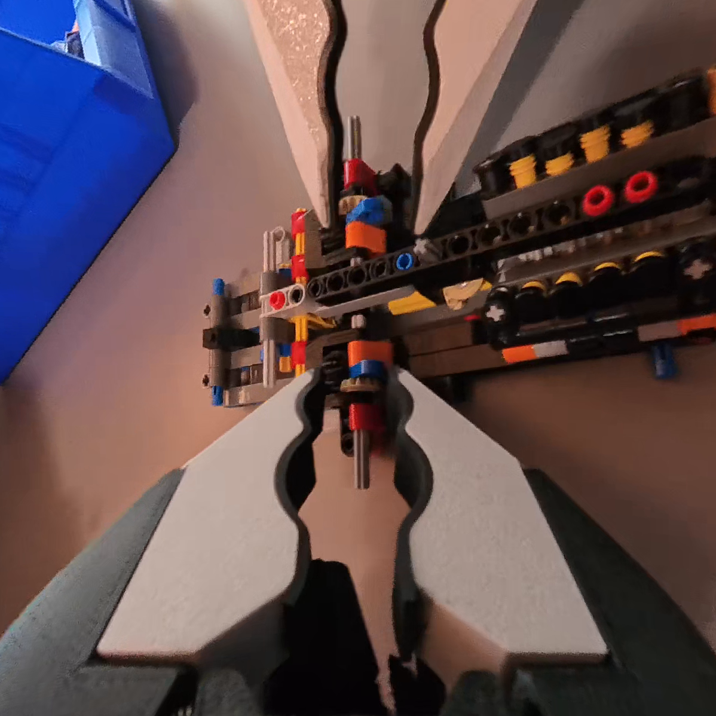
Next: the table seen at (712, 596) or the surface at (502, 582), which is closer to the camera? surface at (502, 582)
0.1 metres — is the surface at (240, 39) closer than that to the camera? no
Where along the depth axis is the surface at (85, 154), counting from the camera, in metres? 0.273
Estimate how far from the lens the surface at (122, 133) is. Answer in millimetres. 271
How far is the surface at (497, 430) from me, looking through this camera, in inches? 5.7
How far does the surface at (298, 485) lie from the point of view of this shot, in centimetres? 10.2
